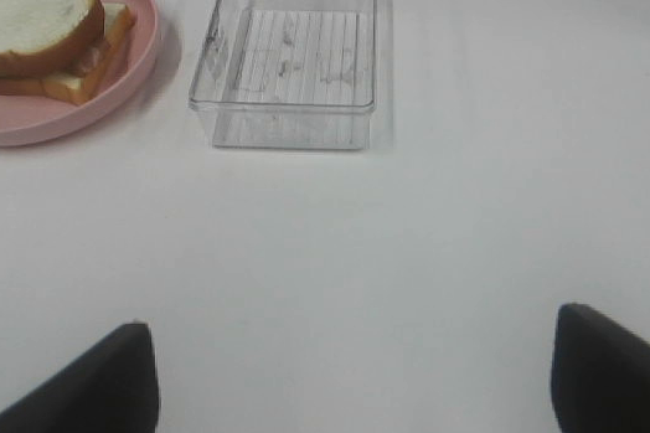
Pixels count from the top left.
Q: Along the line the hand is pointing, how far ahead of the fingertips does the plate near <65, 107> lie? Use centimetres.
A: 39.0 centimetres
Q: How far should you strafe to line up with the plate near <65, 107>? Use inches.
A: left: 8.3 inches
